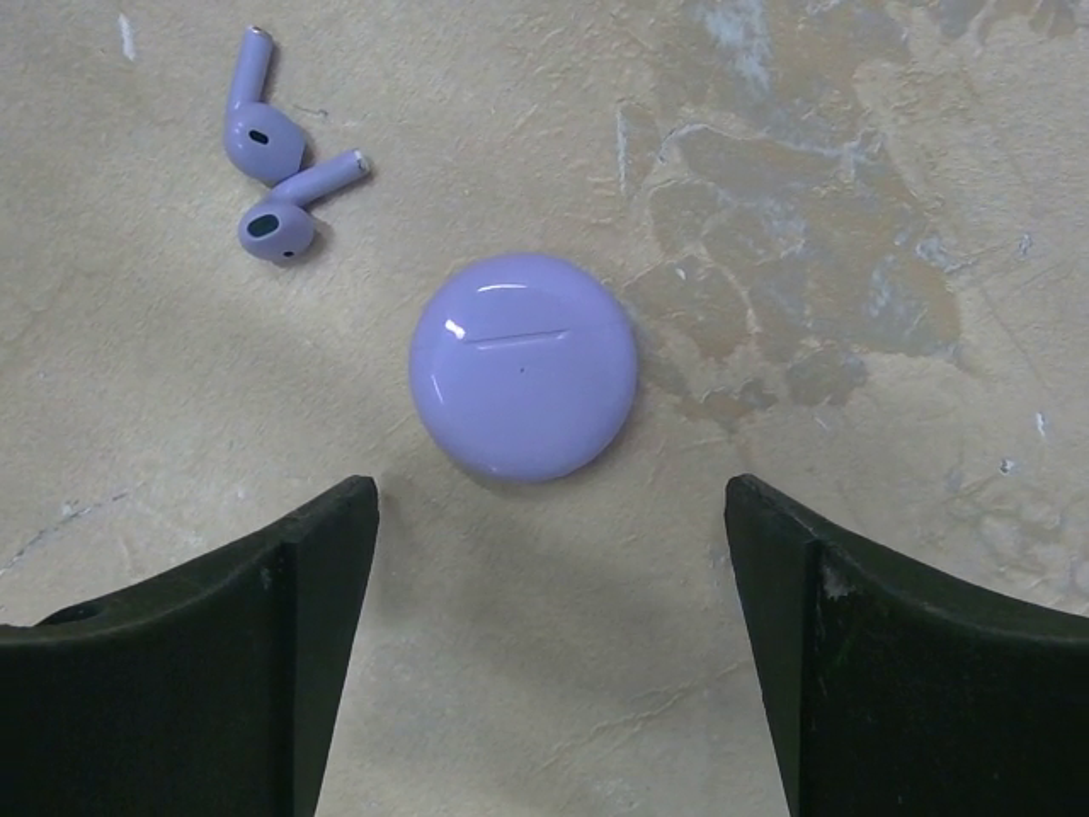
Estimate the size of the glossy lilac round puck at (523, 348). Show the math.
Real size ≈ 4.8 cm
Opposite edges: (523, 254), (523, 480)
Apparent size = 480 − 254 = 226 px
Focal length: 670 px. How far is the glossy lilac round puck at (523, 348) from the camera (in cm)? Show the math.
Distance from the camera = focal length × real size ÷ apparent size = 670 × 4.8 ÷ 226 = 14.2 cm
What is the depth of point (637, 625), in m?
0.17
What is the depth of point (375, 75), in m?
0.15
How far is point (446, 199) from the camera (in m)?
0.15
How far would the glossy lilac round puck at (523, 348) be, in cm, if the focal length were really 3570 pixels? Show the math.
Distance from the camera = focal length × real size ÷ apparent size = 3570 × 4.8 ÷ 226 = 75.8 cm
